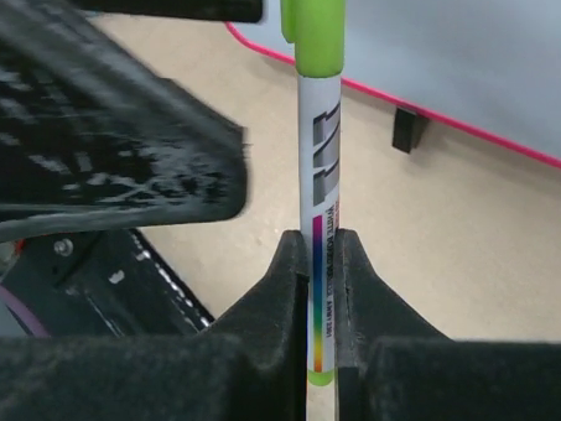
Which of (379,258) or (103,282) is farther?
(103,282)

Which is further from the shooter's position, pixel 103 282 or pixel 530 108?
pixel 103 282

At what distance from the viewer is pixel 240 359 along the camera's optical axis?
0.113ft

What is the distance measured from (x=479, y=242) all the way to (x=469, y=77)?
4.15 inches

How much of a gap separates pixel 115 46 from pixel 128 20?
0.411m

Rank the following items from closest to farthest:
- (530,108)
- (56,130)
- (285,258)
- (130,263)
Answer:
(56,130)
(285,258)
(530,108)
(130,263)

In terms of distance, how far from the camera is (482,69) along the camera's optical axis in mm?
259

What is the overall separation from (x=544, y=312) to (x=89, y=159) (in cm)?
30.1

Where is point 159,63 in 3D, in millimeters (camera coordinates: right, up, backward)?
(-94, 114, -423)

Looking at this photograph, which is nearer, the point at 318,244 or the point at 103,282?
the point at 318,244

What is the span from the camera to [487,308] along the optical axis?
0.317m

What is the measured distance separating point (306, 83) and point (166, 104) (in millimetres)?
57

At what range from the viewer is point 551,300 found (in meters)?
0.302

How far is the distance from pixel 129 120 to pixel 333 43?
0.060m

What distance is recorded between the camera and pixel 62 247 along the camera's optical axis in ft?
1.459

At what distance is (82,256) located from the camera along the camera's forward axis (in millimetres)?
439

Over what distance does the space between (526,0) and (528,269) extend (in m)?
0.159

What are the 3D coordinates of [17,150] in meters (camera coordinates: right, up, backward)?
(-0.032, 0.007, -0.069)

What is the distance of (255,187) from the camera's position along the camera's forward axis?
38.4cm

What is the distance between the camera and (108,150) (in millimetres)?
70

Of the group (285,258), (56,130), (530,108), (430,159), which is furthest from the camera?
(430,159)

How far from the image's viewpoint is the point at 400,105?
30.5 cm

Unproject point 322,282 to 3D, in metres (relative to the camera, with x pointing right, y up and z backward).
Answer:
(0.009, -0.015, -0.110)
